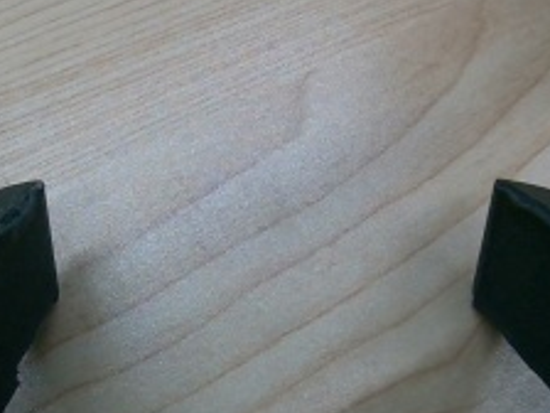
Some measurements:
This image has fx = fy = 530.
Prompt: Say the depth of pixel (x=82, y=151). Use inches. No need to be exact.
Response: Pixel (x=82, y=151) sits 4 in from the camera.

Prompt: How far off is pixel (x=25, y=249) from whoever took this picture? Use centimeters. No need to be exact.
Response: The camera sees pixel (x=25, y=249) at a depth of 8 cm.

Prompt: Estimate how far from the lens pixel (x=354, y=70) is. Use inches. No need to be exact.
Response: The distance from the camera to pixel (x=354, y=70) is 5 in.

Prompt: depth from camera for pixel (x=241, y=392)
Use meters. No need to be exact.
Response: The estimated depth of pixel (x=241, y=392) from the camera is 0.09 m.

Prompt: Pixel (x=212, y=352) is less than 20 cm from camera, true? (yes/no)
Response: yes

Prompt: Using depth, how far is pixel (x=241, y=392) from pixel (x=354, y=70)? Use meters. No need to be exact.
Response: From pixel (x=241, y=392) to pixel (x=354, y=70) it is 0.08 m.

